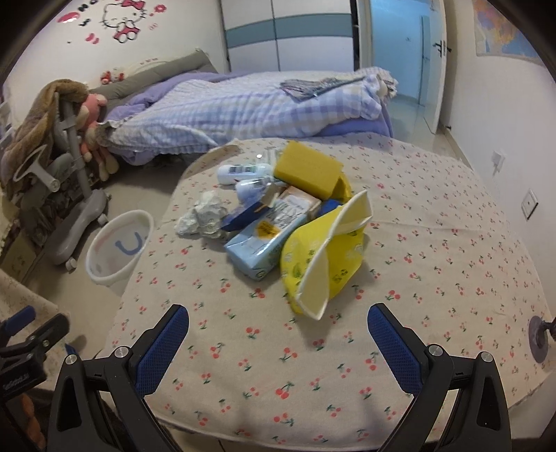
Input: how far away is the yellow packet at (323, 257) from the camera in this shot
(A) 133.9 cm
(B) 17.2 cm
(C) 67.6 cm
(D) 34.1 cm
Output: (B) 17.2 cm
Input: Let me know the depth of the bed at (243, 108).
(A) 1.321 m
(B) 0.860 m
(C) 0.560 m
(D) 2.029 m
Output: (C) 0.560 m
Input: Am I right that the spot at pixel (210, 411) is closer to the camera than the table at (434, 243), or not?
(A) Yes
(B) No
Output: (A) Yes
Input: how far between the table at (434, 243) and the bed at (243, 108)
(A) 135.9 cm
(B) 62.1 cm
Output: (B) 62.1 cm
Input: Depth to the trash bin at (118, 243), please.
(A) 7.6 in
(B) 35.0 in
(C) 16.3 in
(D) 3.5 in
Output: (C) 16.3 in
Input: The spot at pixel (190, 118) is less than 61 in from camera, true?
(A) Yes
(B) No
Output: (A) Yes
